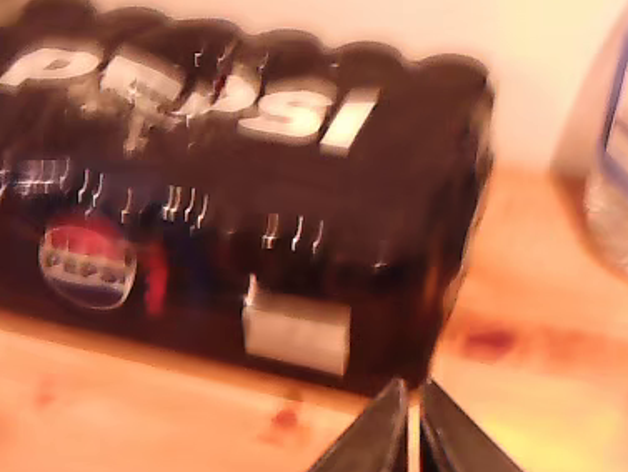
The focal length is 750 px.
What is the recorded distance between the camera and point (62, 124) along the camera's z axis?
0.492 meters

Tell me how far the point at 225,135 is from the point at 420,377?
194 millimetres

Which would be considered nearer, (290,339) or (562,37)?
(290,339)

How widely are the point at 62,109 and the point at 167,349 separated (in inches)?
6.63

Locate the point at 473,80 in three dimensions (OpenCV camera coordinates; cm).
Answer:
(11.4, -11.1, 53.2)

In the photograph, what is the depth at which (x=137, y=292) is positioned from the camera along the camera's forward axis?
45.7cm

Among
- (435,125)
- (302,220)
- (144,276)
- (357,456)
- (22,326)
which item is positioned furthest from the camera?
(22,326)

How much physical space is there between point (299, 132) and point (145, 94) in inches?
4.62

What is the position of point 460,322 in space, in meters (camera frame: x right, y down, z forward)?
(0.101, 0.060, 0.510)

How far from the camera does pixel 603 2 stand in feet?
1.751

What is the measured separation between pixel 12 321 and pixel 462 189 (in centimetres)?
31.2

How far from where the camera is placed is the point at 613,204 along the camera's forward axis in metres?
0.519

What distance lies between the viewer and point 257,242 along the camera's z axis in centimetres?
40.9

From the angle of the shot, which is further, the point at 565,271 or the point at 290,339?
the point at 565,271

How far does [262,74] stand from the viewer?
547mm

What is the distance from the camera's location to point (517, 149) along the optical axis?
2.092 feet

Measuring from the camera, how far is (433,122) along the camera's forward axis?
0.490 m

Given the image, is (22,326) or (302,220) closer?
(302,220)

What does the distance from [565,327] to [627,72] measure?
174mm

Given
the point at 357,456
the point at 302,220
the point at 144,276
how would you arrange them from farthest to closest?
the point at 144,276 → the point at 302,220 → the point at 357,456

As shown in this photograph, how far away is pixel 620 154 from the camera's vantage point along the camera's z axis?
0.490m

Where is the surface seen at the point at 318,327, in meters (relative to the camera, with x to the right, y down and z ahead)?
(0.003, 0.051, 0.419)

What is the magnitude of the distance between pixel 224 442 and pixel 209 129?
0.638ft
